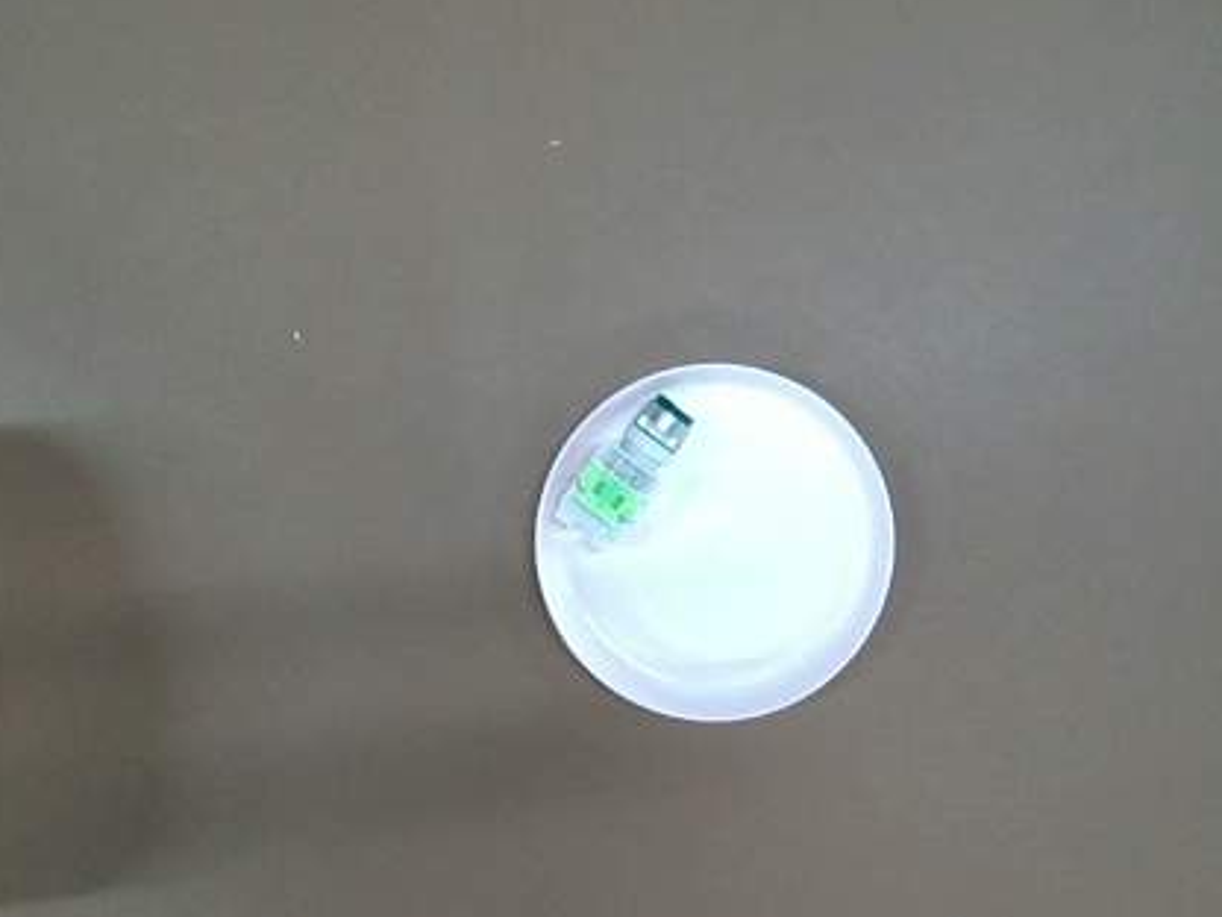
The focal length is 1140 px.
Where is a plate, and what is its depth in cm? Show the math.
Pixel: (738, 592)
Opposite edges: (536, 543), (894, 543)
Size in the image = 894 − 536 = 358 px
Real size ≈ 18.6 cm
Depth = focal length × real size / size in the image = 1140 × 18.6 / 358 = 59.2 cm
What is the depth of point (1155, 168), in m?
0.585
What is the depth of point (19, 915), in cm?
62.7
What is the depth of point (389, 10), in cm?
58.2
